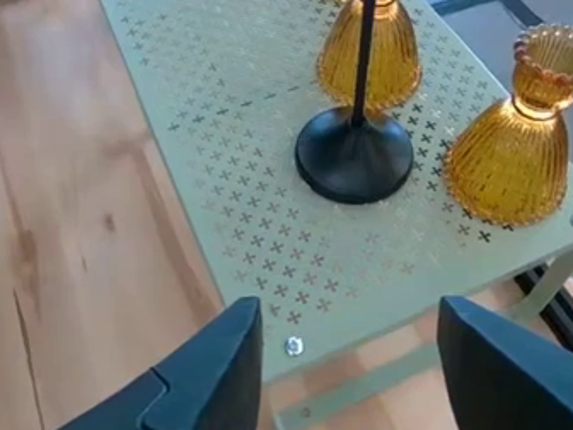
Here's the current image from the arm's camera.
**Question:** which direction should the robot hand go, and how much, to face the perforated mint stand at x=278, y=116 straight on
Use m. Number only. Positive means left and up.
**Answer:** (0.031, 0.001)

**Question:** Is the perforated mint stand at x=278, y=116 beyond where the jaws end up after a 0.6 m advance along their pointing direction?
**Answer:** nope

